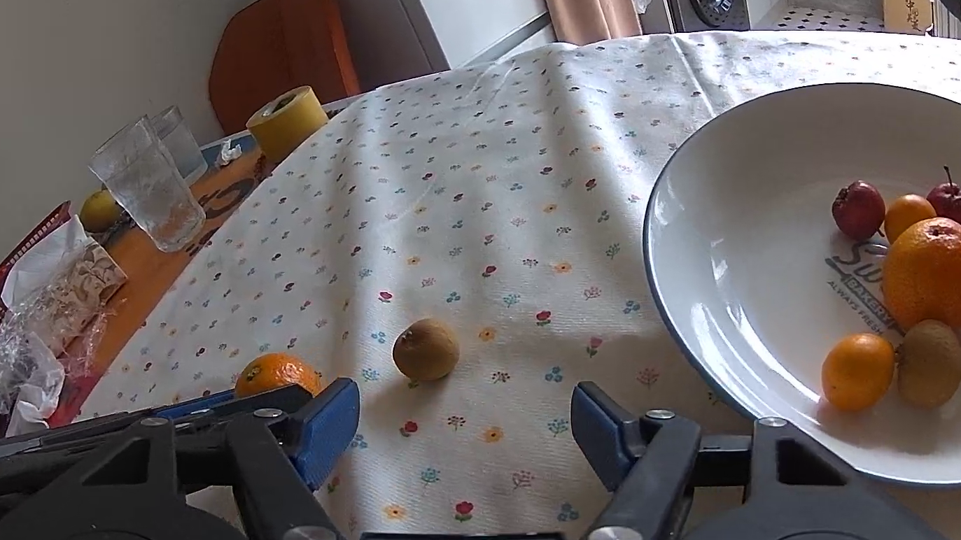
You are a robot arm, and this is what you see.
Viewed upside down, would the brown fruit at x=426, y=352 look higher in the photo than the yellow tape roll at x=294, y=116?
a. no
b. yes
b. yes
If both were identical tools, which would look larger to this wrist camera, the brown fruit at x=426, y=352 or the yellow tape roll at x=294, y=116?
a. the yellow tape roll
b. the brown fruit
b. the brown fruit
